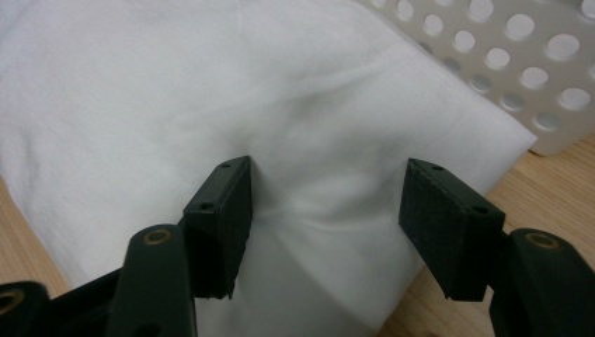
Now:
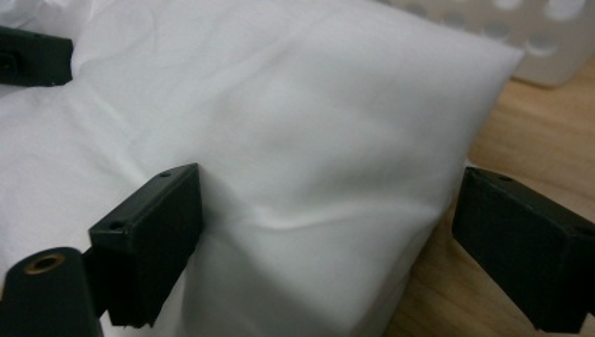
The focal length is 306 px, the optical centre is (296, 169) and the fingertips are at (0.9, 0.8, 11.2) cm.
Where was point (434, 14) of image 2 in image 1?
[466, 73]
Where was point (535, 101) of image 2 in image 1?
[527, 164]
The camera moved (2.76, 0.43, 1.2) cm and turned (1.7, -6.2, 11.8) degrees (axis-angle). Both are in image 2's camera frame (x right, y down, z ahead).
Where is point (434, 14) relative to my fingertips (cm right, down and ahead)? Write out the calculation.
Match in image 1: (466, 73)
Lens distortion: small
With the camera's turn undone = (466, 73) rotated by (-1.7, 6.2, -11.8) degrees = (485, 39)
Shift in x = 485 - 434 = 51 px
Pixels from centre = 485 - 296 = 189 px
Depth = (focal length * move right - pixels from centre * move ahead) / shift = (306 * 2.76 - 189 * 1.2) / 51 = (844.56 - 226.8) / 51 = 617.76 / 51 = 12.1 cm
Right of the camera = (x - centre x) * depth / focal length = (434 - 296) * 12.1 / 306 = 5.5 cm
Down from the camera = (y - centre y) * depth / focal length = (14 - 169) * 12.1 / 306 = -6.1 cm
From the fingertips = (right, down, depth) - fingertips = (5.5, -6.1, 12.1) - (0.9, 0.8, 11.2) = (4.6, -6.9, 0.9) cm
Between the fingers? no
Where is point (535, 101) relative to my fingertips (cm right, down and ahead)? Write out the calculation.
Match in image 1: (527, 164)
Lens distortion: small
With the camera's turn undone = (527, 164) rotated by (-1.7, 6.2, -11.8) degrees = (577, 118)
Shift in x = 577 - 535 = 42 px
Pixels from centre = 577 - 296 = 281 px
Depth = (focal length * move right - pixels from centre * move ahead) / shift = (306 * 2.76 - 281 * 1.2) / 42 = (844.56 - 337.2) / 42 = 507.36 / 42 = 12.1 cm
Right of the camera = (x - centre x) * depth / focal length = (535 - 296) * 12.1 / 306 = 9.5 cm
Down from the camera = (y - centre y) * depth / focal length = (101 - 169) * 12.1 / 306 = -2.7 cm
From the fingertips = (right, down, depth) - fingertips = (9.5, -2.7, 12.1) - (0.9, 0.8, 11.2) = (8.6, -3.5, 0.9) cm
Between the fingers? no
